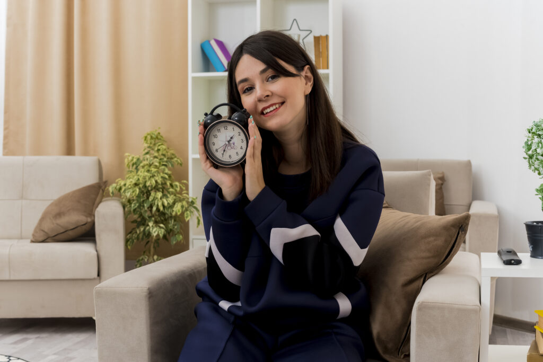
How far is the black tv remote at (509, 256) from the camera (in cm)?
140.8
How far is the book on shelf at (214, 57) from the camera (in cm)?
333.0
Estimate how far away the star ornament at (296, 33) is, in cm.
342.8
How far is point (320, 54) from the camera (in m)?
3.17
